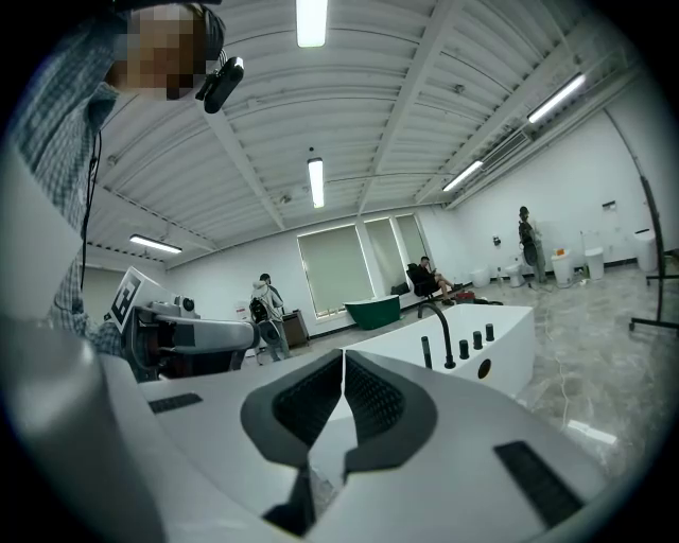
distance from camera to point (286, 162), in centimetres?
193.6 centimetres

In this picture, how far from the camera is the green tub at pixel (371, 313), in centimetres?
321.8 centimetres

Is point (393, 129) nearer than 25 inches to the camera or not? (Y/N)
N

